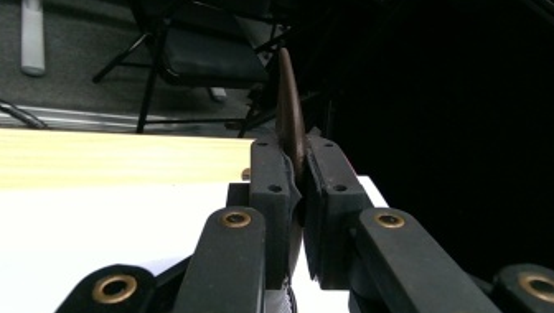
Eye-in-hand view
the spot at pixel (22, 163) range from camera (inches) = 15.1
the spot at pixel (73, 261) depth (from camera) (inches) = 12.9
depth margin the spot at pixel (417, 139) over the spot at pixel (502, 20) (inches) = 8.4
the spot at pixel (178, 200) distance to camera (inches) = 17.1
the spot at pixel (249, 102) depth estimate (inches) = 70.0
the spot at pixel (333, 305) z distance from camera (inches) = 17.8
